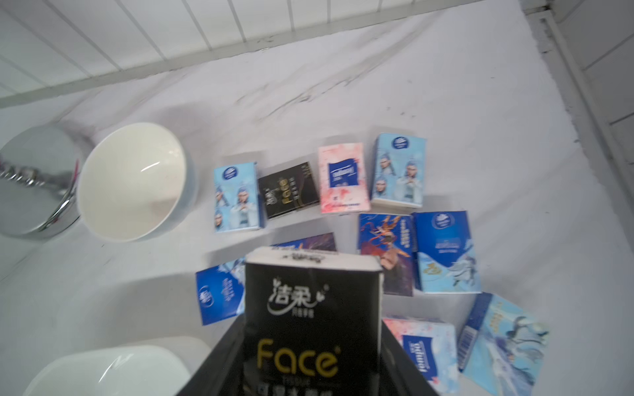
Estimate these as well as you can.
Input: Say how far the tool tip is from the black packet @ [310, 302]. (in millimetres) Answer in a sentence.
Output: From the end effector fingertips to the black packet @ [310, 302] it is 33 mm.
